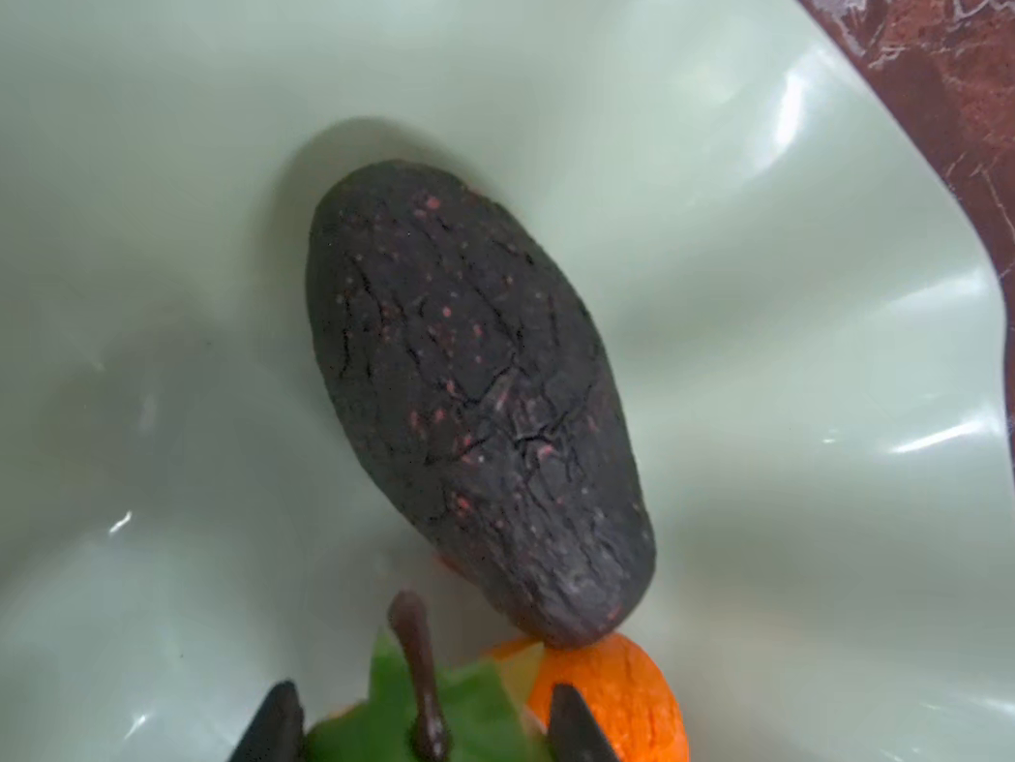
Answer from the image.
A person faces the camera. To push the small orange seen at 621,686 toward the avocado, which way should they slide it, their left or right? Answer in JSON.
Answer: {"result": "right"}
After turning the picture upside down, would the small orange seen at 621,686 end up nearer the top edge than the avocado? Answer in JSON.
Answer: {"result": "yes"}
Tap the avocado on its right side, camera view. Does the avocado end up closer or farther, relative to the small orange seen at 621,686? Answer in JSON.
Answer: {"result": "farther"}
